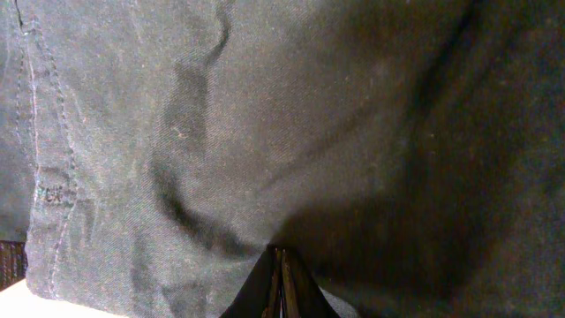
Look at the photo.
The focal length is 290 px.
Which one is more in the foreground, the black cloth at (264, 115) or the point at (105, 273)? The black cloth at (264, 115)
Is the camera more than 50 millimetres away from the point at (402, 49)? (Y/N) Y
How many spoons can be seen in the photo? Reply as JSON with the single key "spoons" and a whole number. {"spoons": 0}
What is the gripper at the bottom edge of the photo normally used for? It is normally used for grasping and picking up objects.
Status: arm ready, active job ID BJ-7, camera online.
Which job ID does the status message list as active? The active job ID is BJ-7.
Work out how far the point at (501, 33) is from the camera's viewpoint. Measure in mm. Approximately 76 millimetres
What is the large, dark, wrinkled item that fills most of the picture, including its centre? A piece of dark cloth
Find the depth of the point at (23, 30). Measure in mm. Approximately 126 millimetres
